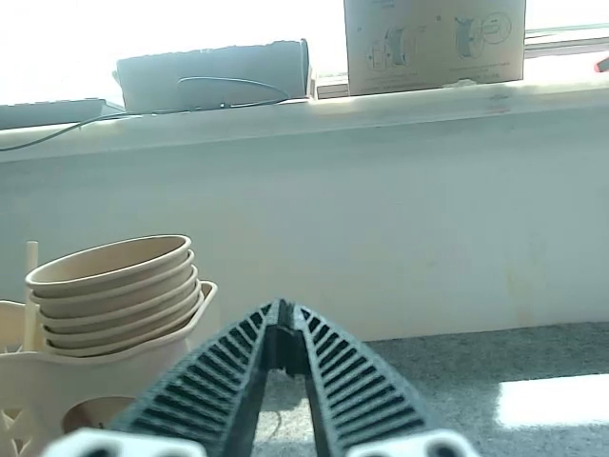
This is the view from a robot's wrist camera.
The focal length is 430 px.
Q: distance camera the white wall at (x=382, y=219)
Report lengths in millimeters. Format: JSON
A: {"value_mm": 477}
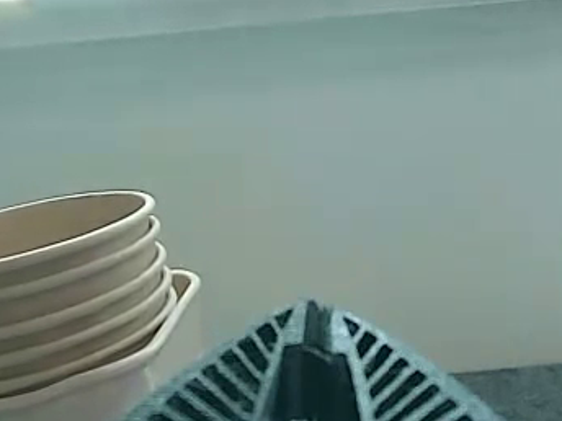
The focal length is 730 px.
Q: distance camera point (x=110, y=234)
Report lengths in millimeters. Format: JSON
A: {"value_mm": 202}
